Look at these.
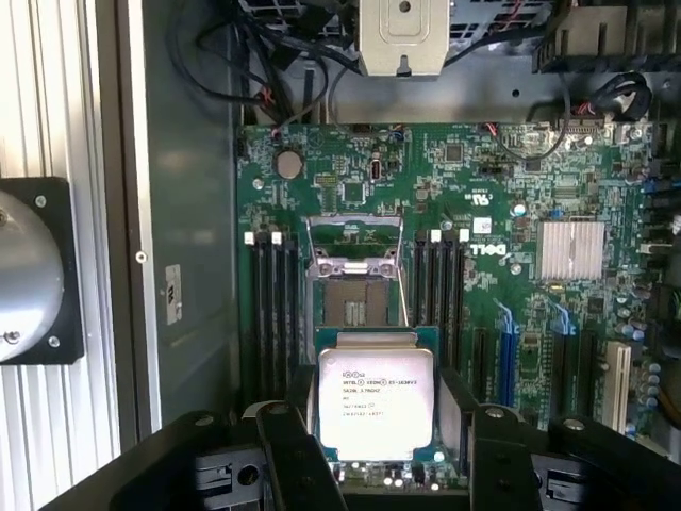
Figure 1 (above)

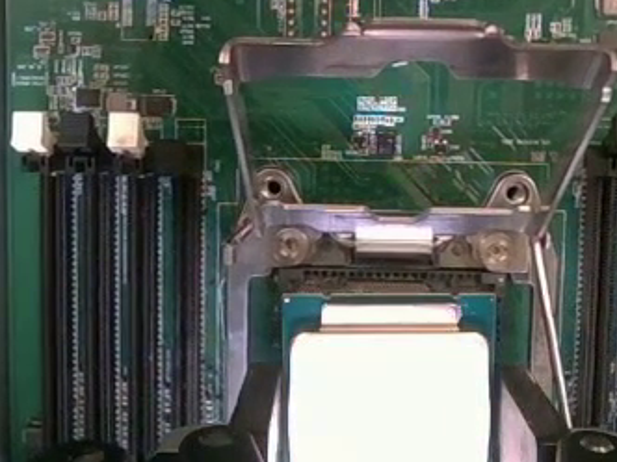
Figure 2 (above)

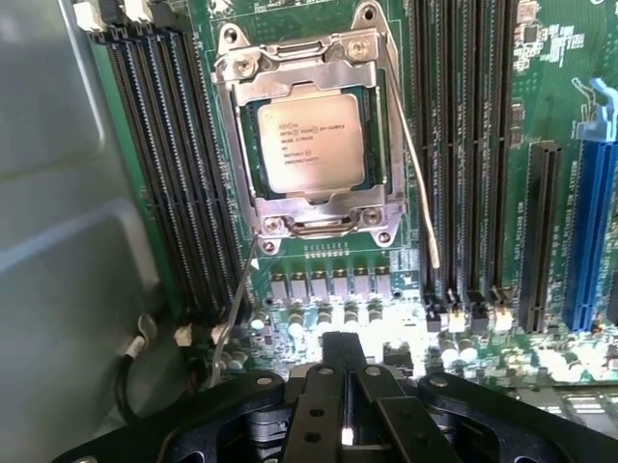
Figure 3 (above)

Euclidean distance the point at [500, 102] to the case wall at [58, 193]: 18 centimeters.
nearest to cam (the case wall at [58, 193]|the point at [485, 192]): The case wall at [58, 193].
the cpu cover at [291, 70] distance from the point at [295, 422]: 13 centimeters.
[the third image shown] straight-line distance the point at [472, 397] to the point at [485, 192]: 10 centimeters.
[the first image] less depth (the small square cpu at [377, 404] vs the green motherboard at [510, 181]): The small square cpu.
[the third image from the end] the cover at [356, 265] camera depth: 31 centimeters.
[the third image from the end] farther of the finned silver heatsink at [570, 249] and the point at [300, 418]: The finned silver heatsink at [570, 249].
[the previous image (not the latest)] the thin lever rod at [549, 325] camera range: 16 centimeters.
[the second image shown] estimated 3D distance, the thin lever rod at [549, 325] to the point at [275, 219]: 7 centimeters.
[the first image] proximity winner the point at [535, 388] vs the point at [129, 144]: The point at [129, 144].
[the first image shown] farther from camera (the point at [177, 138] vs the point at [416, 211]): The point at [416, 211].
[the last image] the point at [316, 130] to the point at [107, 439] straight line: 13 centimeters.
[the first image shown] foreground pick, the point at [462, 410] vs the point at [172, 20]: The point at [462, 410].
